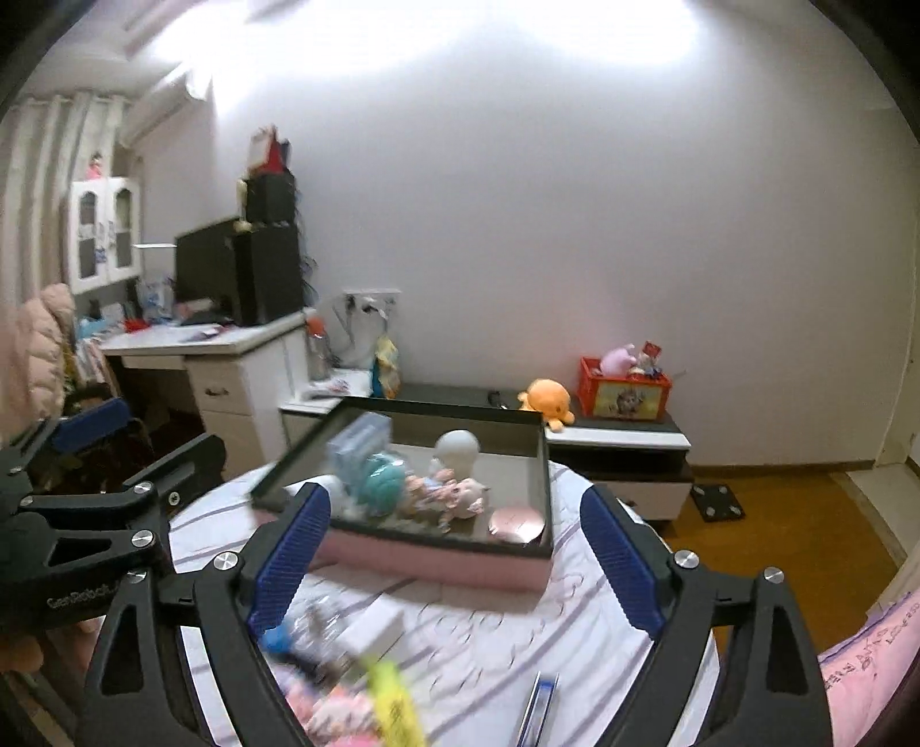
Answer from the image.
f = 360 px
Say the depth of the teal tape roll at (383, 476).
340 millimeters.

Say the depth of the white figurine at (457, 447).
362 millimeters.

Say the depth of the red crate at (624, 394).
1141 millimeters.

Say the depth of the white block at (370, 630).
198 millimeters.

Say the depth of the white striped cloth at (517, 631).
225 millimeters.

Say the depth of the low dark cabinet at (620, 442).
1044 millimeters.

